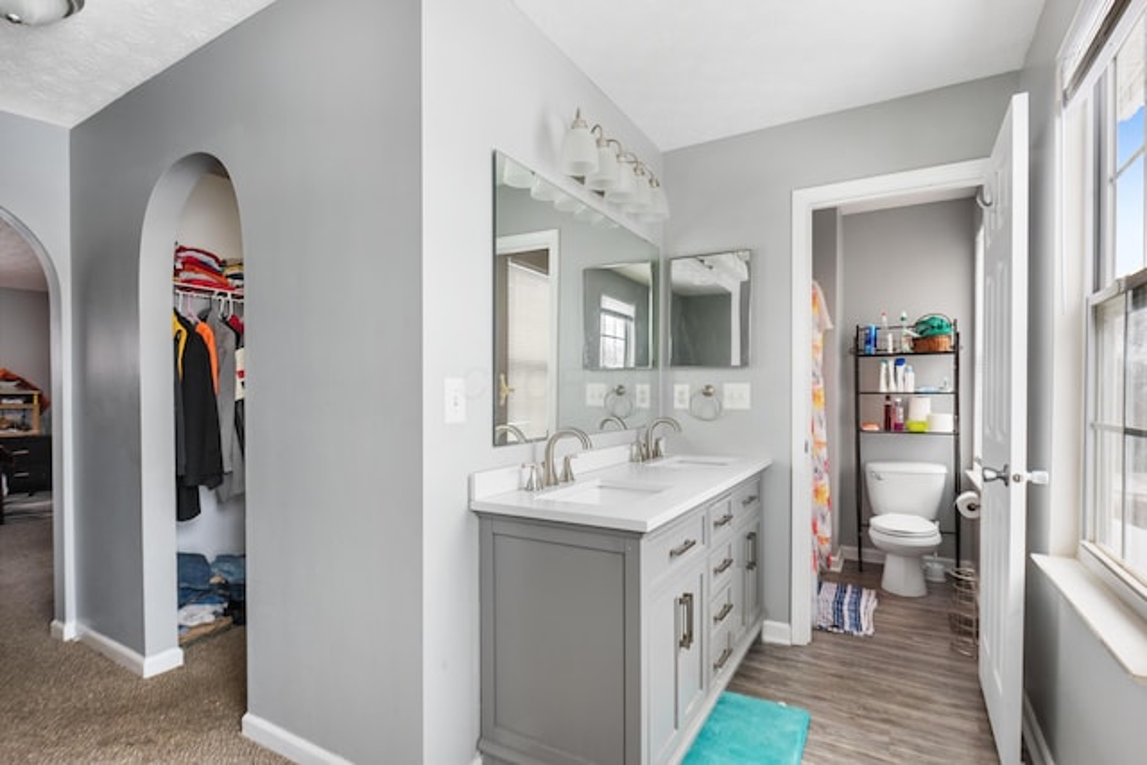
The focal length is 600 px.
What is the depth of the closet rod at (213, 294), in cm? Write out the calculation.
Opposite edges: (173, 290), (244, 296)
Physical size: about 37.6 cm
Size in the image = sqrt((244 - 173)^2 + (296 - 290)^2) = 71 px
Depth = focal length * physical size / size in the image = 600 * 37.6 / 71 = 317.7 cm
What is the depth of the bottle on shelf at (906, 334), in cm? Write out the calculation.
Opposite edges: (905, 311), (905, 352)
Physical size: about 26.1 cm
Size in the image = 352 - 311 = 41 px
Depth = focal length * physical size / size in the image = 600 * 26.1 / 41 = 382.0 cm
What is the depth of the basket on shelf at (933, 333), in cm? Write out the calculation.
Opposite edges: (912, 332), (954, 332)
Physical size: about 26.2 cm
Size in the image = 954 - 912 = 42 px
Depth = focal length * physical size / size in the image = 600 * 26.2 / 42 = 374.3 cm
